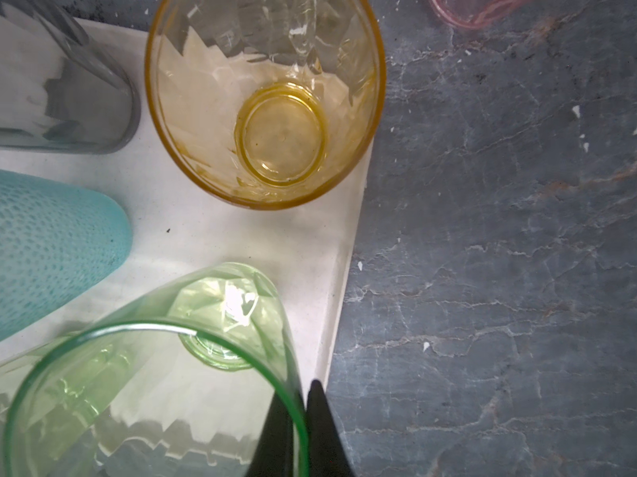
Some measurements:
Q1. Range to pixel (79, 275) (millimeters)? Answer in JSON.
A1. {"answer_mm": 132}

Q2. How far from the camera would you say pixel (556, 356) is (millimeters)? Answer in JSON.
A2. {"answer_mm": 221}

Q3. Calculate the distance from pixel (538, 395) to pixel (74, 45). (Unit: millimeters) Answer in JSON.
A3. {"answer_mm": 366}

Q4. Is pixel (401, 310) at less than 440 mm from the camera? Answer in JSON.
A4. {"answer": true}

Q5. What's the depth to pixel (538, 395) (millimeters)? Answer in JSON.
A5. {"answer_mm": 225}

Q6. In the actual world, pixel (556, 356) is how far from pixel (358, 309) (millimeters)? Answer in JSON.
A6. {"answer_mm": 161}

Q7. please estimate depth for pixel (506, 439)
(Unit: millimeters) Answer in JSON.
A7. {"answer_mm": 228}

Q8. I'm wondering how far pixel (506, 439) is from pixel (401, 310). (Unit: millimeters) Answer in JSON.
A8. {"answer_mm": 138}

